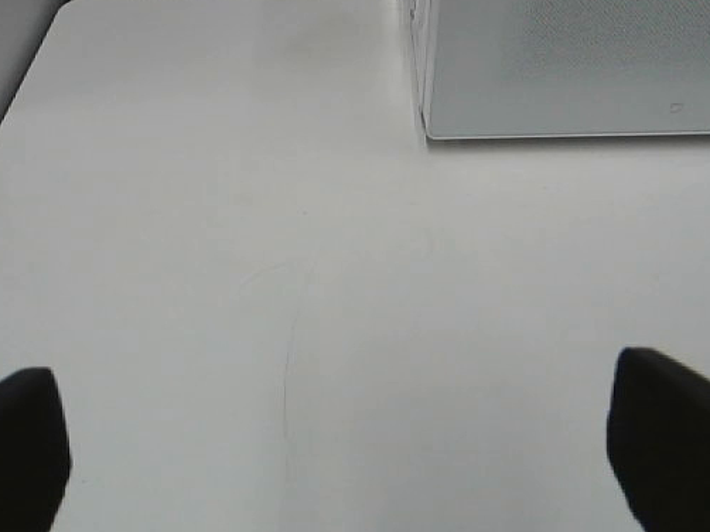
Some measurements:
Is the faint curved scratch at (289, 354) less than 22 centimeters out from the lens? no
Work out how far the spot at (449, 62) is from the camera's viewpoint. Roughly 47.9 centimeters from the viewpoint.
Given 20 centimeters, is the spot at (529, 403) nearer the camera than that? no
